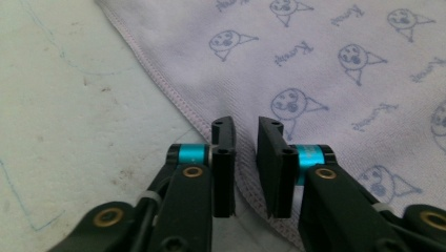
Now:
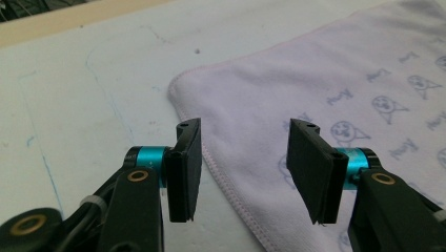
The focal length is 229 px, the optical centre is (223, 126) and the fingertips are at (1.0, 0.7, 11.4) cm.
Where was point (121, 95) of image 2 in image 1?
[40, 3]
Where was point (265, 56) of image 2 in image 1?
out of view
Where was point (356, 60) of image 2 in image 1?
out of view
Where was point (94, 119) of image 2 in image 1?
[10, 27]
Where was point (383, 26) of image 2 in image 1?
out of view
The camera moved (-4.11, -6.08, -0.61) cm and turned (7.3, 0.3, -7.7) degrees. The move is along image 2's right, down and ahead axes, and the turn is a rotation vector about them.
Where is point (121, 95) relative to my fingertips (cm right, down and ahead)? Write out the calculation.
Same point in image 1: (40, 3)
Lens distortion: small
Without the rotation = (40, 3) rotated by (-7.3, -0.3, 7.7) degrees = (65, 16)
Parallax in y = 16 − 95 = -79 px
Pixels from centre = 16 − 126 = -110 px
Depth = (focal length × move down − pixels from centre × move ahead) / parallax = (229 × (-6.08) − (-110) × (-0.61)) / (-79) = (-1392.32 − 67.1) / (-79) = -1459.42 / (-79) = 18.5 cm
Right of the camera = (x − centre x) × depth / focal length = (121 − 223) × 18.5 / 229 = -8.2 cm
Down from the camera = (y − centre y) × depth / focal length = (95 − 126) × 18.5 / 229 = -2.5 cm
Offset = (right, down, depth) − fingertips = (-8.2, -2.5, 18.5) − (1.0, 0.7, 11.4) = (-9.2, -3.2, 7.1) cm
If I closed now, would that point be between the fingertips? no
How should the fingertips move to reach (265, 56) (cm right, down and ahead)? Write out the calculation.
Same point in image 1: out of view, so can't triangulate
Depth ≈ 22.1 cm
Right of the camera = (x − centre x) × depth / focal length = (265 − 223) × 22.1 / 229 = 4.1 cm
Down from the camera = (y − centre y) × depth / focal length = (56 − 126) × 22.1 / 229 = -6.8 cm
Offset = (right, down, depth) − fingertips = (4.1, -6.8, 22.1) − (1.0, 0.7, 11.4) = (3.1, -7.5, 10.7) cm
If I closed now, would that point be between the fingertips? no
